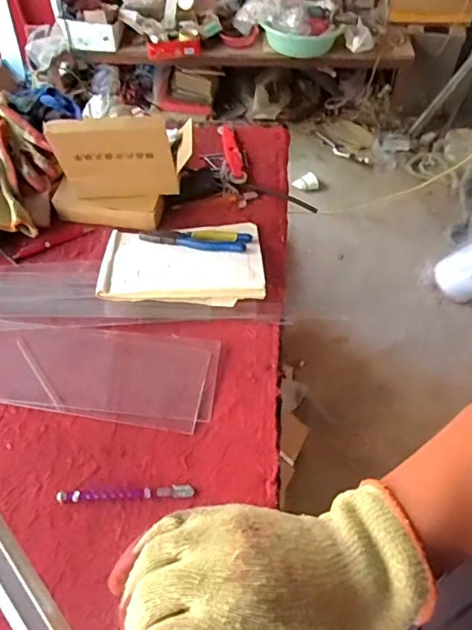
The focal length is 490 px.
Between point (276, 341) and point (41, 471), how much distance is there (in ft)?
1.224

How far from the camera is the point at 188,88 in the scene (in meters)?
2.396

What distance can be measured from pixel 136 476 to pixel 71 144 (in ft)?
1.664

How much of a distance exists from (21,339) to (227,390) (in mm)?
327

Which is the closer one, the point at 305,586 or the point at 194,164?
the point at 305,586

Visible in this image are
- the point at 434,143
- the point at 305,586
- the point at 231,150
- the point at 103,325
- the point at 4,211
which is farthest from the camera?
the point at 434,143

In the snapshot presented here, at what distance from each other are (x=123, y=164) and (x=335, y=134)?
1.761 metres

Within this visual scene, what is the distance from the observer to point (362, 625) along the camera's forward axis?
10.83 inches

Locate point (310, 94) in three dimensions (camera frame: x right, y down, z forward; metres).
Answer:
(0.390, -1.146, 2.573)

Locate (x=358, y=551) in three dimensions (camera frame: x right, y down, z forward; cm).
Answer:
(7.3, 14.0, 29.4)

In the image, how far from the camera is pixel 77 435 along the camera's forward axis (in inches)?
26.61

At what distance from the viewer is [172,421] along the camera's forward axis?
676 mm

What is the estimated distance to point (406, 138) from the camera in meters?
2.363

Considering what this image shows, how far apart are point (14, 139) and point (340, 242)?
1.301 metres

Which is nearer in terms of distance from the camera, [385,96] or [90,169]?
[90,169]

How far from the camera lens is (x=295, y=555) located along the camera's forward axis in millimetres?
280

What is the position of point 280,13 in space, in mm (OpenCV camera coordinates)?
(177, -1202, 1971)

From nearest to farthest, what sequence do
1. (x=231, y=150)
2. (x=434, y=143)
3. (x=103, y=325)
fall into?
(x=103, y=325)
(x=231, y=150)
(x=434, y=143)

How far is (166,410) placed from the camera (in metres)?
0.683

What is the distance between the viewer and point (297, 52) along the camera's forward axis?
6.871ft

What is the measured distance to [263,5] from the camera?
1967 mm

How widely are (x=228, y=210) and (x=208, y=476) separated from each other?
1.614 feet

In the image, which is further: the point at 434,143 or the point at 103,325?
the point at 434,143
